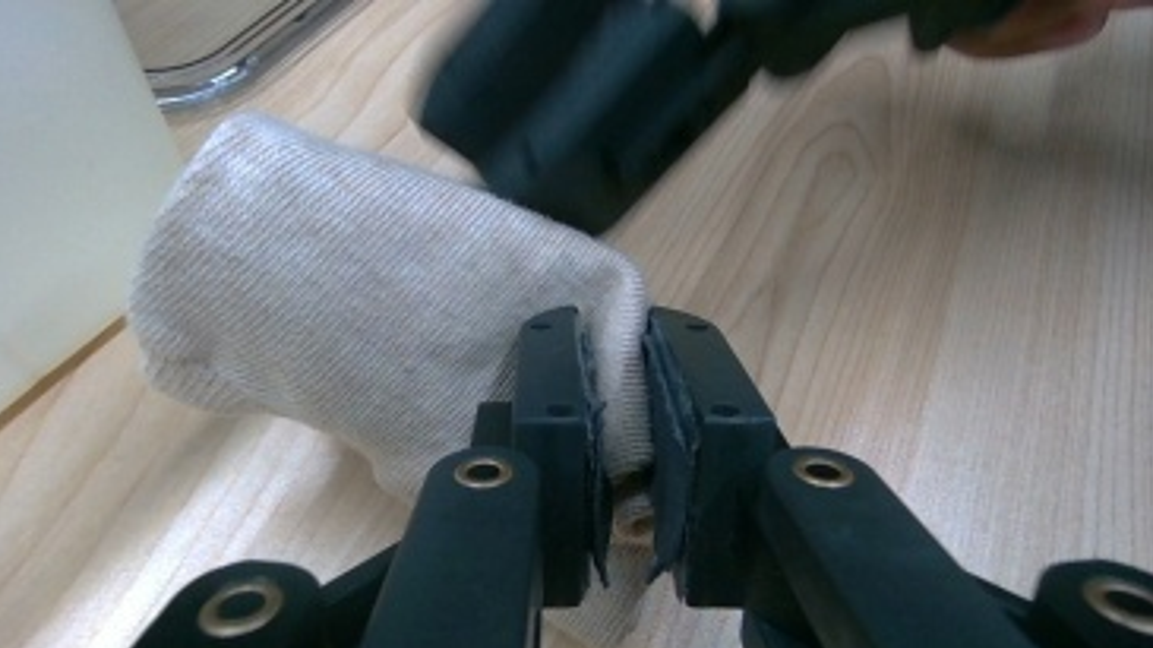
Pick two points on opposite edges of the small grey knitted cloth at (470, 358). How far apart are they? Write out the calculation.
Real size ≈ 6.4 cm
Edges: (156, 223), (647, 434)
Size in the image = √((647 - 156)² + (434 - 223)²) = 534 px
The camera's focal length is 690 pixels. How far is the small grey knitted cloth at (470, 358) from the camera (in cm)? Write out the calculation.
Distance from the camera = focal length × real size / size in the image = 690 × 6.4 / 534 = 8.3 cm
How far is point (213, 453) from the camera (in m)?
0.133
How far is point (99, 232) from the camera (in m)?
0.133
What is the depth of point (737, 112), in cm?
19.5
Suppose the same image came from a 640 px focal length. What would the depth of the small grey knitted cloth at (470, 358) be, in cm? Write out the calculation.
Distance from the camera = focal length × real size / size in the image = 640 × 6.4 / 534 = 7.7 cm
